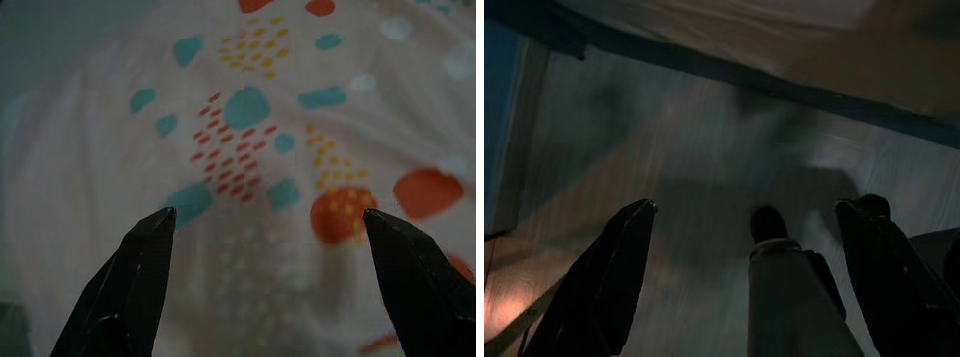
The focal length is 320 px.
Query: Could you estimate how far the surface at (101, 133) is from the camera? Round it.
Result: Looks like 24 cm.
Query: Could you estimate how far the printed fabric at pixel (260, 141) is from the camera? Round it.
Result: Looks like 19 cm.
Query: Could you estimate how far the surface at (399, 223) is from the camera? Round it.
Result: Looks like 9 cm.
